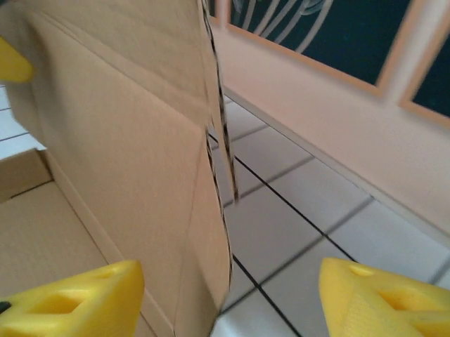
Using the gripper's own axes, the move from the fingertips to the cardboard located at (121, 101) is 0.06 meters left, 0.04 meters up and 0.08 meters forward.
